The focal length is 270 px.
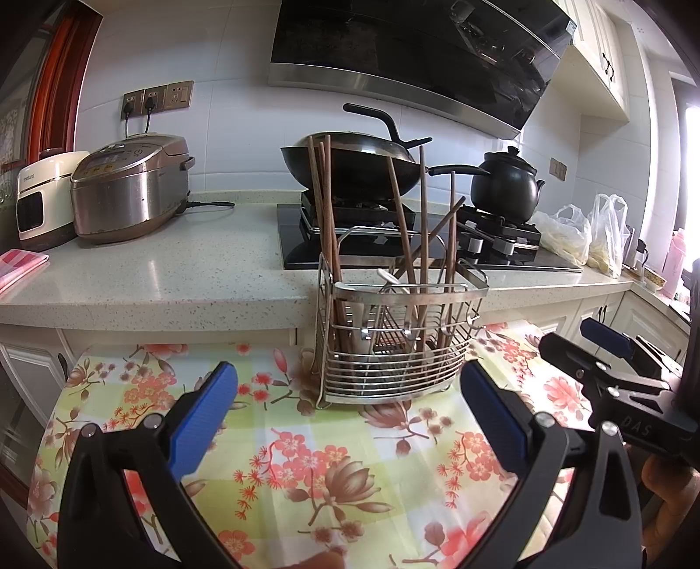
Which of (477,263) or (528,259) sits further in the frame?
(528,259)

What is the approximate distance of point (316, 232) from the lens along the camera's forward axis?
0.47 meters

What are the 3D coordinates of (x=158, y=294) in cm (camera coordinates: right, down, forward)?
(-21.1, 0.7, 24.5)

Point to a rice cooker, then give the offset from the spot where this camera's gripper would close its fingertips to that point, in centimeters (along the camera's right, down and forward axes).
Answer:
[129, 188], offset (-38.9, -21.2, 20.5)

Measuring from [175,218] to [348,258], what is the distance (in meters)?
0.49

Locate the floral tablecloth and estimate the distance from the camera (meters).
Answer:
(306, 460), 0.206 meters

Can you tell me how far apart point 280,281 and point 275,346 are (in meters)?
0.08

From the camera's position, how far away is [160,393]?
0.23 meters

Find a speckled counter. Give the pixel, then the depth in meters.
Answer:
[175, 280], 0.277 meters

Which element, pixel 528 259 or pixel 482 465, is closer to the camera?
pixel 482 465

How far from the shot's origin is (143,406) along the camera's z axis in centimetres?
21.2

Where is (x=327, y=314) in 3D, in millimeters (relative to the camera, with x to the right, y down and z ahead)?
(-17, 21, 215)

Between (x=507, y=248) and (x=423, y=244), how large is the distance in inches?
13.28

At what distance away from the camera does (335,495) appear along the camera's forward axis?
6.91 inches

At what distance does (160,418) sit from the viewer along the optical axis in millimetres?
65

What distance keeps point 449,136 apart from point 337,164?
0.66 meters

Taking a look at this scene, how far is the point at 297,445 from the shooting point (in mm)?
218

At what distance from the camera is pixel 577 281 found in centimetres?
47.1

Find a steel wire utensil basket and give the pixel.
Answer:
(396, 350)

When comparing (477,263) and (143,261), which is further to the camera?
(477,263)

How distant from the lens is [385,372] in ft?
0.80
